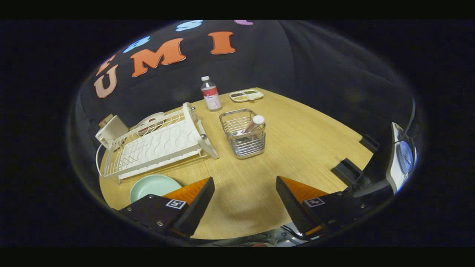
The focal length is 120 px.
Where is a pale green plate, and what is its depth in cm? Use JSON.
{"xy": [151, 186], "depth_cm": 21.4}
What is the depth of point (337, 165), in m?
0.20
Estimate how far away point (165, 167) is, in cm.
27.2
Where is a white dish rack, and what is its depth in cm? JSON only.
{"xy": [159, 142], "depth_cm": 35.2}
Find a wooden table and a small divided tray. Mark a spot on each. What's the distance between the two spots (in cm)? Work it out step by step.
Wooden table: pixel (297, 140), depth ≈ 30.8 cm
Small divided tray: pixel (246, 95), depth ≈ 57.9 cm
Difference in the image plane ≈ 28.5 cm
Depth difference = 57.9 - 30.8 = 27.1 cm
Straight-line distance = √(difference in the image plane² + depth difference²) = √(28.5² + 27.1²) = 39.3 cm
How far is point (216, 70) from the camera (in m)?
0.60
